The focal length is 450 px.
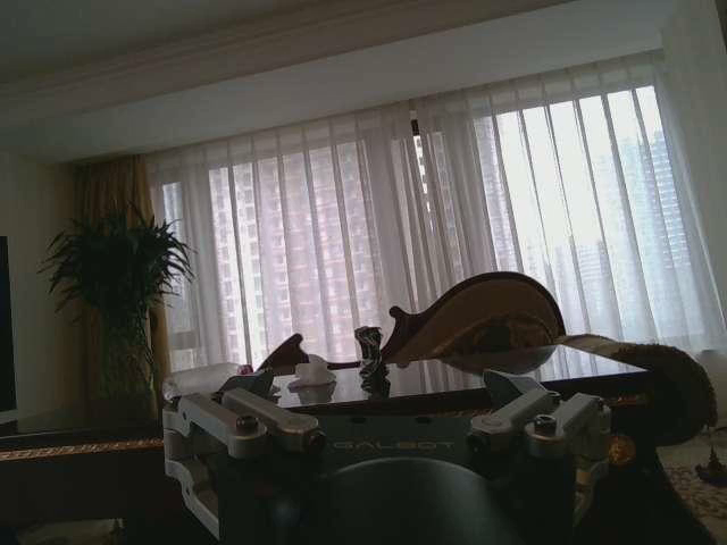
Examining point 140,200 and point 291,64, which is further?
point 140,200

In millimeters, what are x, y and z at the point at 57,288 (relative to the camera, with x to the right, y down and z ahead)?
(-2015, 87, 2927)

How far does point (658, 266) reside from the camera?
2.66 m

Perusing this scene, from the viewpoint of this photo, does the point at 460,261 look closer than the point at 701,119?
No

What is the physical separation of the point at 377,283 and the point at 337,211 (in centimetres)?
55.7

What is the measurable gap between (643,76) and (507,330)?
6.766 feet

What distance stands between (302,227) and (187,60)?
120.1 centimetres

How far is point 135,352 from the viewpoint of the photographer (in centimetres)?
242.6

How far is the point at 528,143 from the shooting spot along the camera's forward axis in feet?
9.38

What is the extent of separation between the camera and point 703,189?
2150 mm

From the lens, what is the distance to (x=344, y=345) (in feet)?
9.62

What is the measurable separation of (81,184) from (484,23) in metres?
2.87

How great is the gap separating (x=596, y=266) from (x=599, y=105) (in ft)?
3.39

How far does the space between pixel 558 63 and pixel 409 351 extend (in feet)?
6.22

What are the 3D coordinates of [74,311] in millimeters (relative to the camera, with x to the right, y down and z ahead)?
(-1969, 247, 3034)

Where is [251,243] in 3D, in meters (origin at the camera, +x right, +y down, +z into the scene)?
(-0.753, -0.225, 3.090)

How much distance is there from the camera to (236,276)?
3.09 m

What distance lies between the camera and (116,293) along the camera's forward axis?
2372 millimetres

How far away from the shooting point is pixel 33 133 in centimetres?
255.3

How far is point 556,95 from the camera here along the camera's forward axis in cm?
285.9
